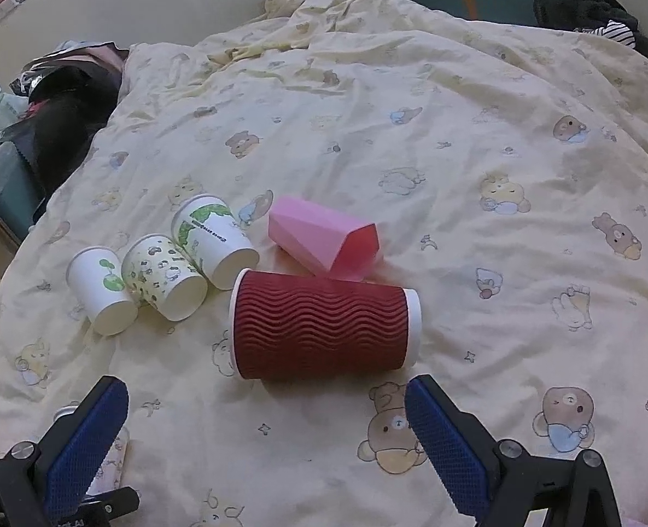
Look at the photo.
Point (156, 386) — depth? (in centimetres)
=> 26.8cm
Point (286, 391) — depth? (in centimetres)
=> 25.1cm
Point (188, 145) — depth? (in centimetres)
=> 54.4cm
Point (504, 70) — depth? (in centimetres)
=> 46.1cm
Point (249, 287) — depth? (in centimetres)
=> 22.9cm
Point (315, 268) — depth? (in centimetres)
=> 29.0cm
